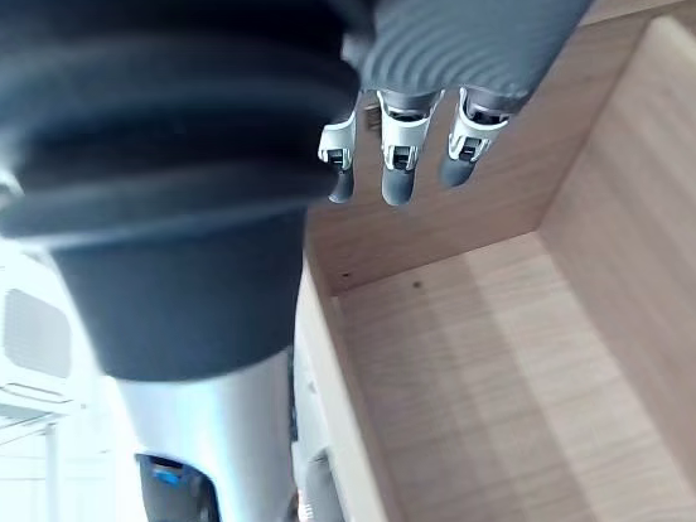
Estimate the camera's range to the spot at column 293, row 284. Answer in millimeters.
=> Around 66 millimeters
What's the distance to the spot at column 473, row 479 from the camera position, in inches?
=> Around 14.8 inches
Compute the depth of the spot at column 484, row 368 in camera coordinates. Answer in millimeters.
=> Around 428 millimeters
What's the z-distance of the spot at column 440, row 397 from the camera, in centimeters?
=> Around 41.6 centimeters
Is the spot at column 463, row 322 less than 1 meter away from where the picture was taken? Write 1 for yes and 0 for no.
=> 1
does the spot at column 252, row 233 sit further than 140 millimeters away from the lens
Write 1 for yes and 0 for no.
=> 0
